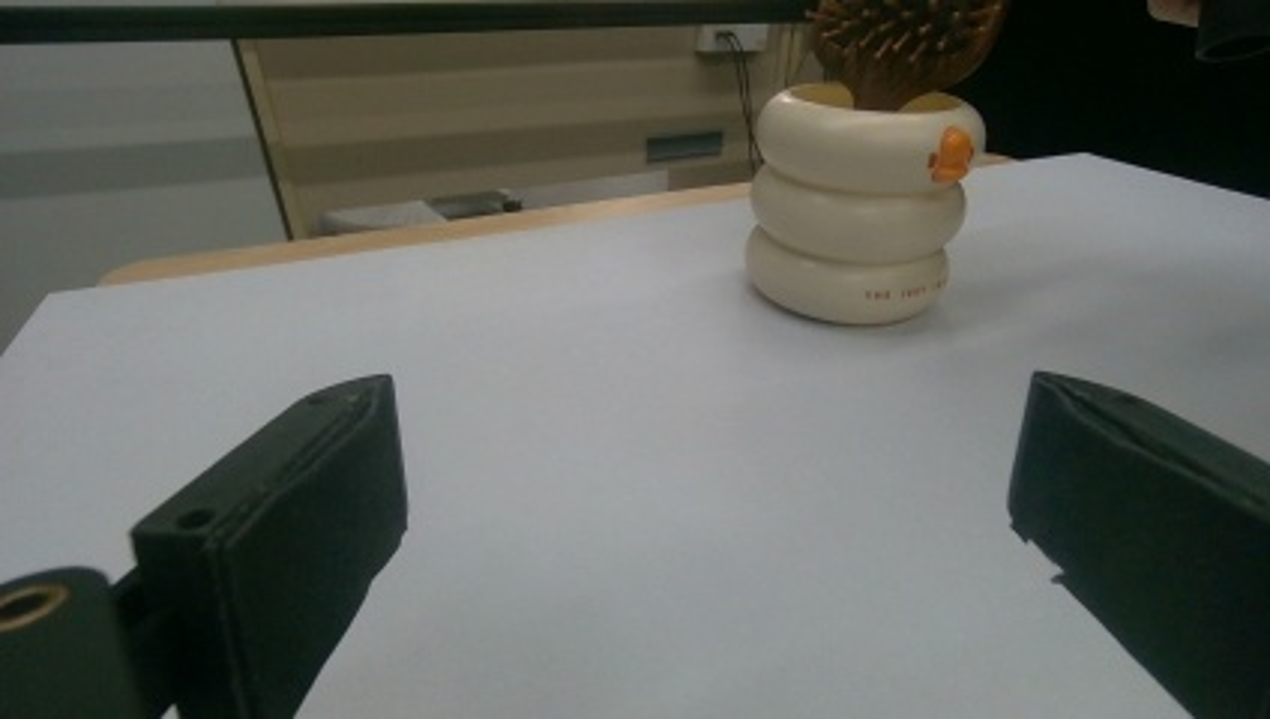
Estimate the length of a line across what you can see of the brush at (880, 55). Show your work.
Physical size ≈ 7.2 cm
Opposite edges: (816, 55), (983, 55)
Apparent size = 983 - 816 = 167 px
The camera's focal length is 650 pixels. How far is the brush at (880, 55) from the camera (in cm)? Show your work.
Depth = focal length · physical size / apparent size = 650 · 7.2 / 167 = 28.0 cm
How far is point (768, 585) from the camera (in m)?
0.18
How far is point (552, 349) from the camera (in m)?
0.30
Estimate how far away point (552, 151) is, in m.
1.47
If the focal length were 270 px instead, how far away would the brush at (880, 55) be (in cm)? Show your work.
Depth = focal length · physical size / apparent size = 270 · 7.2 / 167 = 11.6 cm
